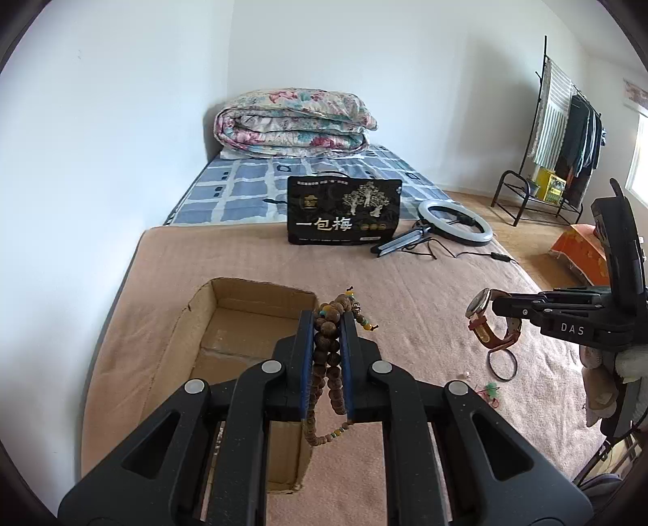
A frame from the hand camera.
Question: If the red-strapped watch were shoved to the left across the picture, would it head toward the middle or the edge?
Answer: the middle

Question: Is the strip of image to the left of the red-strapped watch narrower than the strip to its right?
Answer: no

